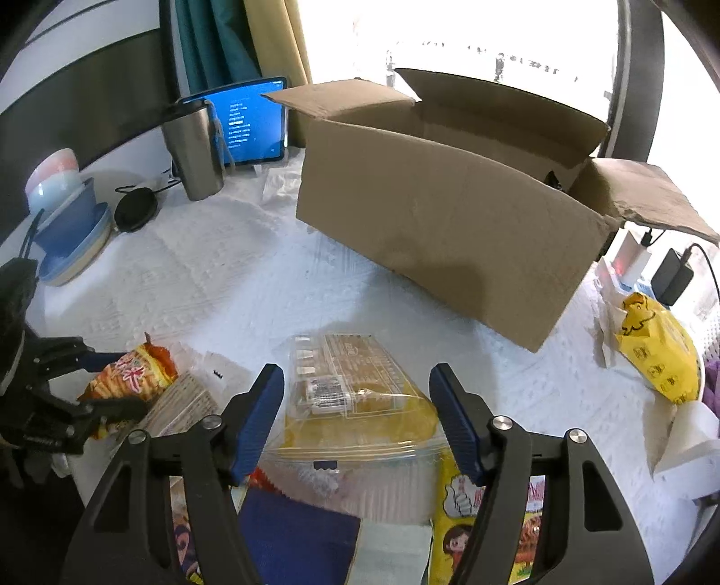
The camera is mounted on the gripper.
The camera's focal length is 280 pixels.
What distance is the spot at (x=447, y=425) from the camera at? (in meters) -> 0.091 m
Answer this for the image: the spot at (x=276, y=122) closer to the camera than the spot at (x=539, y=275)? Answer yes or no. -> No
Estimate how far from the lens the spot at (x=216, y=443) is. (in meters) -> 0.066 m
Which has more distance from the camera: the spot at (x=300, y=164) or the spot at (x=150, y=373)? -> The spot at (x=300, y=164)
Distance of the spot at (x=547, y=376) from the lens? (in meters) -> 0.184 m
